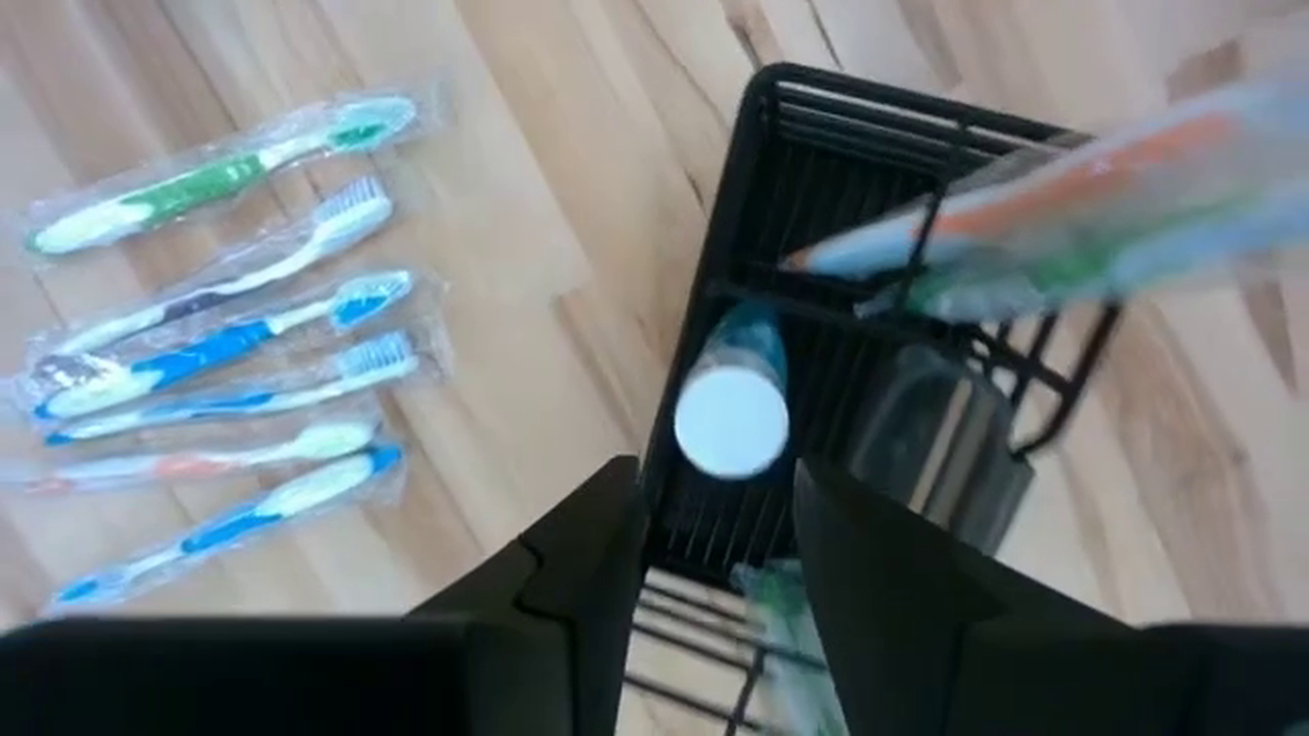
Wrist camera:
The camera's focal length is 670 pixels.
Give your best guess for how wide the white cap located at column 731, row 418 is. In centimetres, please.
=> 2.2 centimetres
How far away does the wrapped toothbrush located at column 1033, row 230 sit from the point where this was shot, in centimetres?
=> 11.0 centimetres
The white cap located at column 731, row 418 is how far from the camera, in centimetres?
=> 13.1 centimetres
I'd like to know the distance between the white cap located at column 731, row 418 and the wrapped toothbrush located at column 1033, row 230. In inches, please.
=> 2.4 inches
